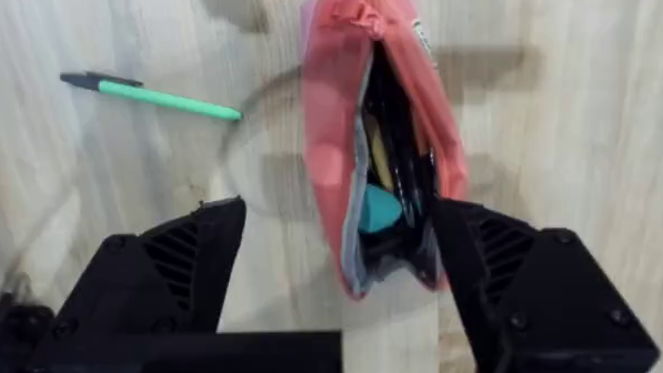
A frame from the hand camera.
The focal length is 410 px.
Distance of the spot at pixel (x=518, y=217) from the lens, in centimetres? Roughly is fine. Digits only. 34
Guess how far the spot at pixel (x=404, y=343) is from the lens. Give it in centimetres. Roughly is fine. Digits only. 39
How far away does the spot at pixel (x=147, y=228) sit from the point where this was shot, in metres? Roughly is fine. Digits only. 0.38
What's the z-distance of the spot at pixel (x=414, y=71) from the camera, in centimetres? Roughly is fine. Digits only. 22
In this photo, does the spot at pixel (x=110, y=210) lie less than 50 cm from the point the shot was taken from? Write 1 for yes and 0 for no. 1
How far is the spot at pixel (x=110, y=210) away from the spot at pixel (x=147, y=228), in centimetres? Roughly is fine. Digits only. 4
